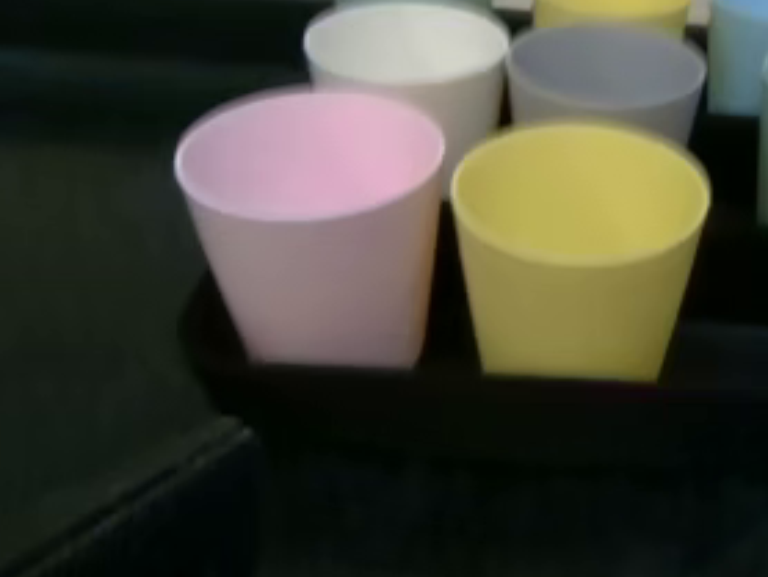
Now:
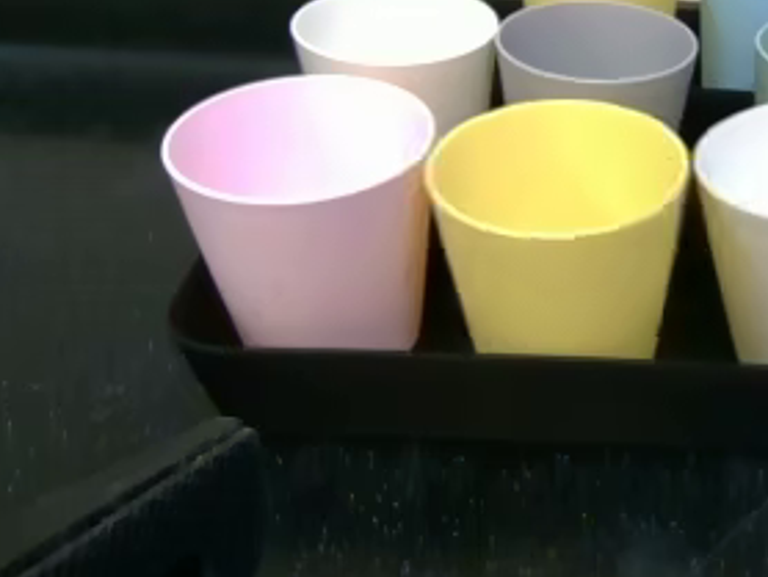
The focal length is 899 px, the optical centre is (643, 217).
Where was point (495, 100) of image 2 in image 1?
[503, 120]
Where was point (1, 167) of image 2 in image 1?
[9, 172]
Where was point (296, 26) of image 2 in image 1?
[309, 41]
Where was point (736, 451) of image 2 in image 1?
[735, 474]
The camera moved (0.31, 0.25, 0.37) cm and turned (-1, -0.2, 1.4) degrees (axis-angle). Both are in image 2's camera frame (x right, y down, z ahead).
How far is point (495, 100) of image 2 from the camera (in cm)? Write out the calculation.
Same point in image 1: (503, 120)
Lens distortion: small
With the camera's turn undone = (503, 120) rotated by (1, 0.2, -1.4) degrees = (503, 108)
Shift in x = 503 − 495 = 8 px, too small to triangulate
Estimated depth ≈ 36.6 cm
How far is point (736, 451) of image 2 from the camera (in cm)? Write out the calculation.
Same point in image 1: (735, 474)
Lens distortion: small
With the camera's turn undone = (735, 474) rotated by (1, 0.2, -1.4) degrees = (744, 455)
Shift in x = 744 − 736 = 8 px, too small to triangulate
Estimated depth ≈ 30.0 cm
